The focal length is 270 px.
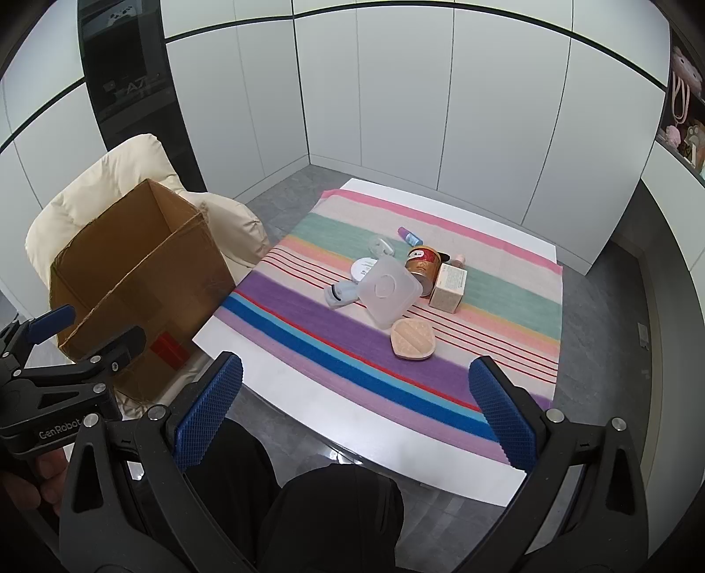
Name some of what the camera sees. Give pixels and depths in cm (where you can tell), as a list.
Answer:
- small beige box (448, 285): 37.8 cm
- round white jar (362, 267)
- little blue bottle (410, 238): 49.9 cm
- round brown tin (423, 264): 40.4 cm
- square clear plastic container (387, 292)
- striped cloth (309, 326): 40.2 cm

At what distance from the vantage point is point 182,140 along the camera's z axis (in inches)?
36.91

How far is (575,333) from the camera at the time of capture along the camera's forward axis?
2.689ft

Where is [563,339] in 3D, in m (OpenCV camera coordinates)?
(0.830, 0.244, 0.813)

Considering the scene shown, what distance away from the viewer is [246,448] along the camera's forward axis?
26.7cm

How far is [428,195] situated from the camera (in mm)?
1355

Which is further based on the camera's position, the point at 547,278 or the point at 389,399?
the point at 547,278

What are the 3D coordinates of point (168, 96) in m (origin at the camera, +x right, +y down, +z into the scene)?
(-0.791, -0.774, 0.754)

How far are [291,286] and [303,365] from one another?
0.15 metres

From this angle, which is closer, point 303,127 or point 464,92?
point 464,92

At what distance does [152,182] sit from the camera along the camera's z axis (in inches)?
16.25

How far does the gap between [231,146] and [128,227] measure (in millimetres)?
958

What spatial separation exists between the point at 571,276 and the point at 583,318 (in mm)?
246

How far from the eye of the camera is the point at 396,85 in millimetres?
1018

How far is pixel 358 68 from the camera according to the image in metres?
1.05

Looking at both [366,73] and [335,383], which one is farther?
[366,73]

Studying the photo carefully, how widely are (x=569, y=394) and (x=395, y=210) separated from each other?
2.913 feet

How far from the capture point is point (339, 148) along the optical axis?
1493 millimetres
